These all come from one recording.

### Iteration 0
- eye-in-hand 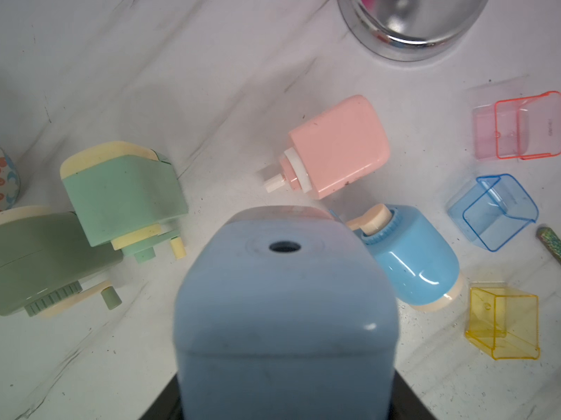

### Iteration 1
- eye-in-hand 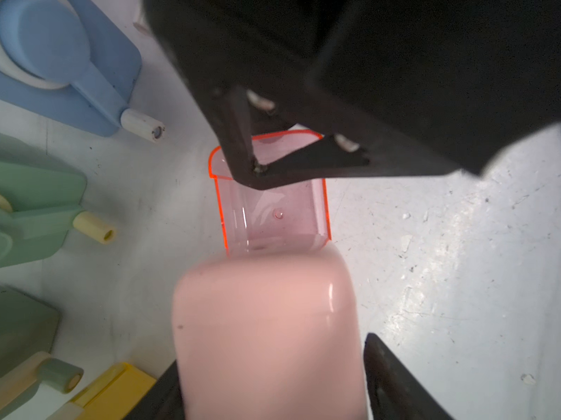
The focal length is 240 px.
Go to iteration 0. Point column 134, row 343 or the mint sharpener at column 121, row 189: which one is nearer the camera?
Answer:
Looks like the mint sharpener at column 121, row 189.
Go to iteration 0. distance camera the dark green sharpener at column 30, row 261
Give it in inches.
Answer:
About 6.6 inches from the camera.
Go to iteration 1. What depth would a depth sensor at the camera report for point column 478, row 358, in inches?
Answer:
Roughly 5.1 inches.
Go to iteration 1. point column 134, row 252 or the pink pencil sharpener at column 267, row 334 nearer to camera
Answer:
The pink pencil sharpener at column 267, row 334 is the nearer one.
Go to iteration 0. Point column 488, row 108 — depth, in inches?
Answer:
9.8 inches or so.
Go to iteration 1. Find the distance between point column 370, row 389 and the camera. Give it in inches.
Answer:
Depth: 3.3 inches.
